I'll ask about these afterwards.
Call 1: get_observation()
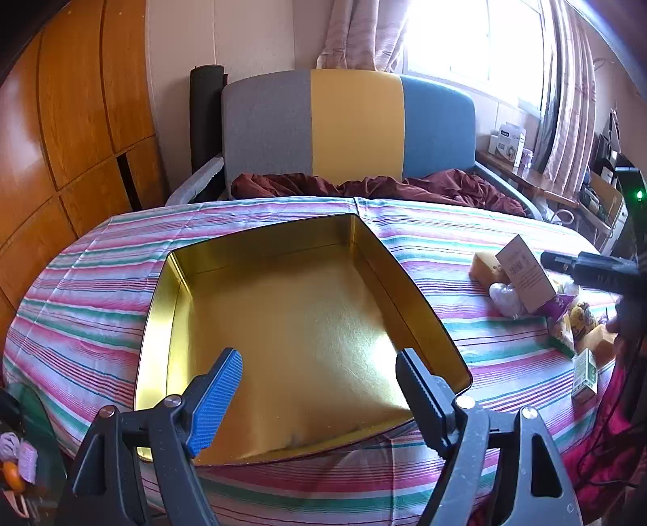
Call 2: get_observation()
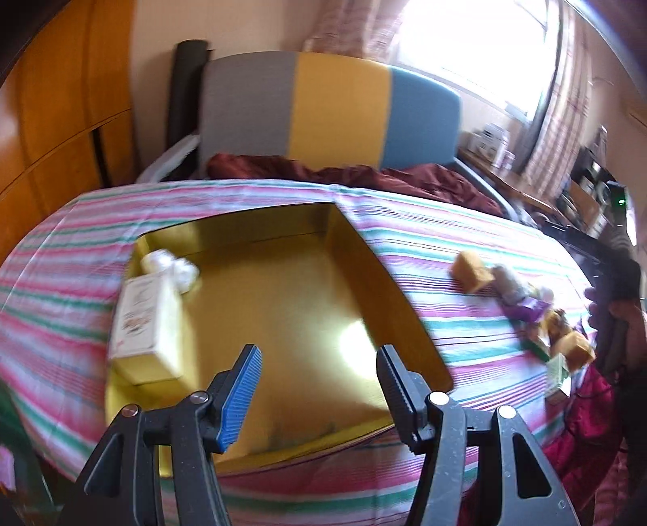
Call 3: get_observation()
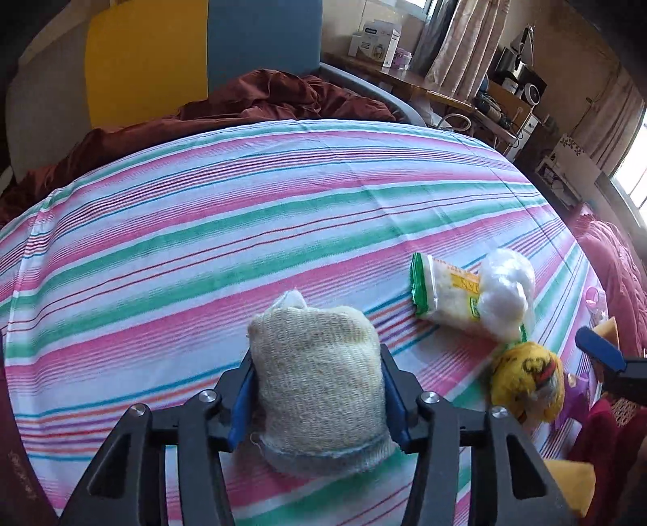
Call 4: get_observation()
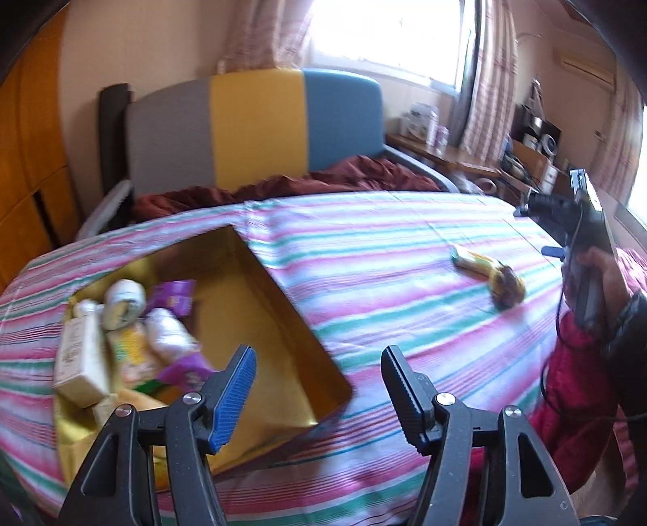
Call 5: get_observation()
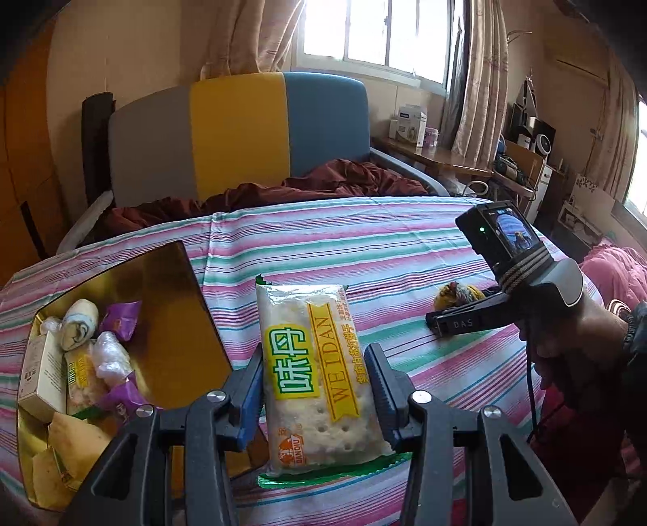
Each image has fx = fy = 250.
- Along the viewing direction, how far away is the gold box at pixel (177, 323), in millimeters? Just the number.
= 248
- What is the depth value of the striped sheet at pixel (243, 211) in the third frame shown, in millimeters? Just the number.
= 174
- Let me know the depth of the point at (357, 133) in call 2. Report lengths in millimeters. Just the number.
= 850
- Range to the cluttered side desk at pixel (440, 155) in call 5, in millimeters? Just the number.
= 1035
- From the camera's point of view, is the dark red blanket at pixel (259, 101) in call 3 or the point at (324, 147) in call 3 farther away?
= dark red blanket at pixel (259, 101) in call 3
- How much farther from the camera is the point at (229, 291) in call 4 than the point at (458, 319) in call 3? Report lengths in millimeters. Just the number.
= 162
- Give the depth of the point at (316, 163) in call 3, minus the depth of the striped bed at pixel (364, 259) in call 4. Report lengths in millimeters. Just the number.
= -141
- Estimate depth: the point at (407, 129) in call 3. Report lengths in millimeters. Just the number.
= 338
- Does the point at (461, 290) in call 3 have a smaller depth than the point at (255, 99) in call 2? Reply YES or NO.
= YES
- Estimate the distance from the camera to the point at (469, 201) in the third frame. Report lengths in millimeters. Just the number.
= 253
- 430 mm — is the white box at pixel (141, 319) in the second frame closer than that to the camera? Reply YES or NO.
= YES
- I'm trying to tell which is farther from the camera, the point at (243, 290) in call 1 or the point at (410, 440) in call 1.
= point at (243, 290) in call 1
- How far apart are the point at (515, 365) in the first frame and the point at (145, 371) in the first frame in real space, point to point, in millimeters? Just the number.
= 394
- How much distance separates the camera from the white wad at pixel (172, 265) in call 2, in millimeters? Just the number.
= 251
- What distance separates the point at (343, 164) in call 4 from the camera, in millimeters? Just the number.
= 683
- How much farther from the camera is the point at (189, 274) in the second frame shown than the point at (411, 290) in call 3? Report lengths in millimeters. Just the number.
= 102
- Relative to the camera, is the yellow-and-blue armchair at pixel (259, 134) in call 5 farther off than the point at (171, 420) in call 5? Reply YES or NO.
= YES
